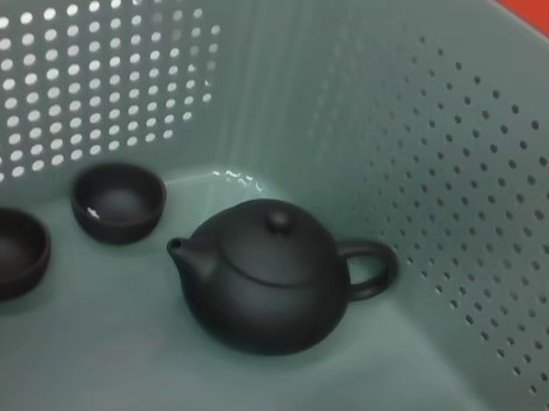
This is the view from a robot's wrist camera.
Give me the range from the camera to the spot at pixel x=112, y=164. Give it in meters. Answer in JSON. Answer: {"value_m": 0.401}
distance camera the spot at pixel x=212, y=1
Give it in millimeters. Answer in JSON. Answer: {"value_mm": 366}
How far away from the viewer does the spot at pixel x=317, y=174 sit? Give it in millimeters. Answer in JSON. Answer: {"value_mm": 426}
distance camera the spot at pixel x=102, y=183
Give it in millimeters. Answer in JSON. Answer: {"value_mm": 400}
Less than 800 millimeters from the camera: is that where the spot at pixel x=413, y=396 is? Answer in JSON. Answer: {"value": true}
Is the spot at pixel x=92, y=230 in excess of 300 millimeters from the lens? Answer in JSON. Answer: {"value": true}
